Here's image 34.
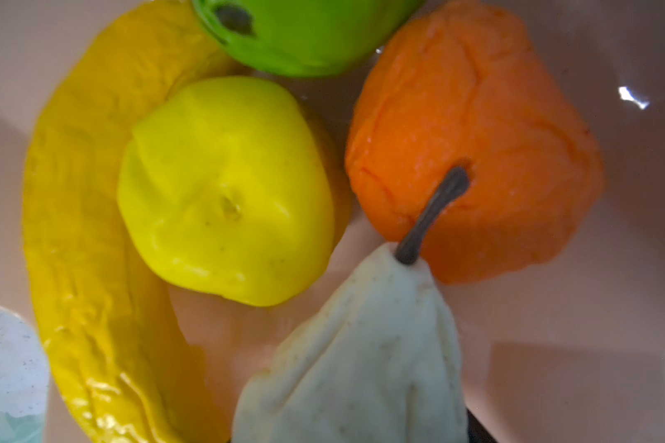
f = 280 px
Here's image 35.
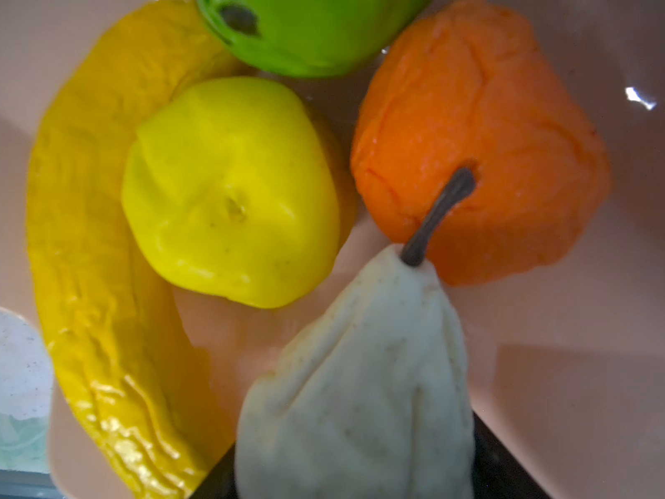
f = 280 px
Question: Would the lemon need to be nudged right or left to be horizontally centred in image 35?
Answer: Right

